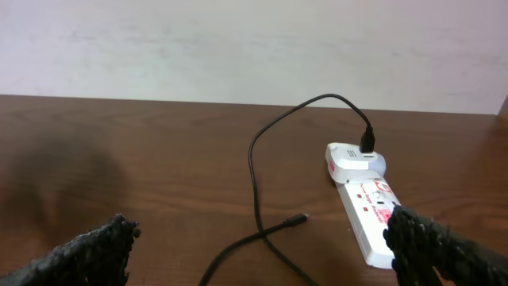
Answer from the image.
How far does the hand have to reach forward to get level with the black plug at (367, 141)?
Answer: 23.5 centimeters in the pointing direction.
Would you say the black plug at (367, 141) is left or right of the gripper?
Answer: It's right for the black plug at (367, 141).
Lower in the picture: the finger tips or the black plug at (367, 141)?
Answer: The finger tips are lower in the picture.
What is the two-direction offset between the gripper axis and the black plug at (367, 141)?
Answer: Go 15.1 centimeters to the right and 6.8 centimeters down.
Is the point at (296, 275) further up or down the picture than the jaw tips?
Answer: The point at (296, 275) is further down in the picture.
